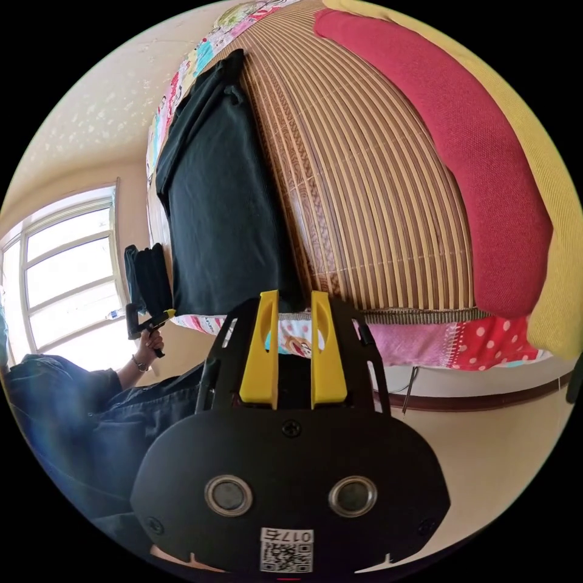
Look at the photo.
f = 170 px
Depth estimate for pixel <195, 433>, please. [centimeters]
4.0 cm
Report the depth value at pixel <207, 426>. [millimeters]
43 mm
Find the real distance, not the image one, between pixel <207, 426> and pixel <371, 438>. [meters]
0.054 m
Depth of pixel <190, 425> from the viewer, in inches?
1.7 in
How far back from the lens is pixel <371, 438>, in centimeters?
4.1 cm
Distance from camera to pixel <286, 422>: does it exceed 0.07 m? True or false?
false
